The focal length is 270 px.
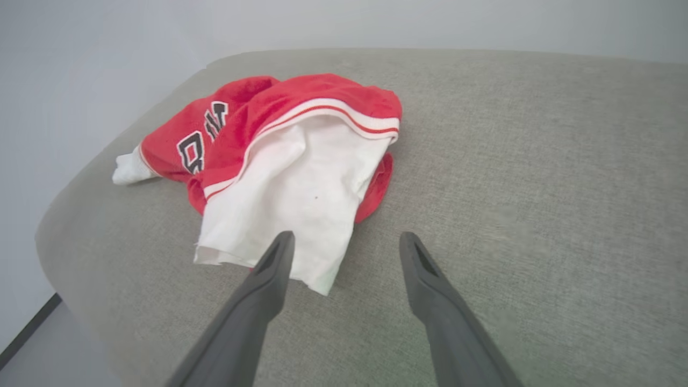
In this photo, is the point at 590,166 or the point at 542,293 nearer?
the point at 542,293

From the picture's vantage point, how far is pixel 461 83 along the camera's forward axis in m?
0.276

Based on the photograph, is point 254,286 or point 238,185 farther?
point 238,185

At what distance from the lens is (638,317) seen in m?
0.128

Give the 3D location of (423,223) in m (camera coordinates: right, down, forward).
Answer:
(0.056, 0.022, 0.188)

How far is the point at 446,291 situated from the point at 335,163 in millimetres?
110

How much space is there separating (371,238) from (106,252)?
290mm

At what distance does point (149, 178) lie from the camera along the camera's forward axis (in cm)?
32.3

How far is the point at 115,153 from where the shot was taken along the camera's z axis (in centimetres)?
40.1

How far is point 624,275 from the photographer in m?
0.140

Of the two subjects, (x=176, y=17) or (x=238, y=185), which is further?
(x=176, y=17)

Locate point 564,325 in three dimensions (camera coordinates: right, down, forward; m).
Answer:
(0.115, 0.070, 0.135)

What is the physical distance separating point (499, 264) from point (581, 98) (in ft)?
0.594

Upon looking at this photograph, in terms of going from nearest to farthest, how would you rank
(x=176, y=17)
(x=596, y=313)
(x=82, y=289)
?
(x=596, y=313), (x=82, y=289), (x=176, y=17)

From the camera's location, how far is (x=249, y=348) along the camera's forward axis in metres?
0.068

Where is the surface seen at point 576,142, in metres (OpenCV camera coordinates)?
(0.174, -0.037, 0.195)

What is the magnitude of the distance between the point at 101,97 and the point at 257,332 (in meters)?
0.981

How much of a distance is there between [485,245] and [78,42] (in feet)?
3.315

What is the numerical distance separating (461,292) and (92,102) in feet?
3.274

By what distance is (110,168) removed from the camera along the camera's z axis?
1.244 feet

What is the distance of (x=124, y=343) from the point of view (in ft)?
0.694

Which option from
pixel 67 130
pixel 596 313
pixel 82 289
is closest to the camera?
pixel 596 313

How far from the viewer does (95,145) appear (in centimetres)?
74.2
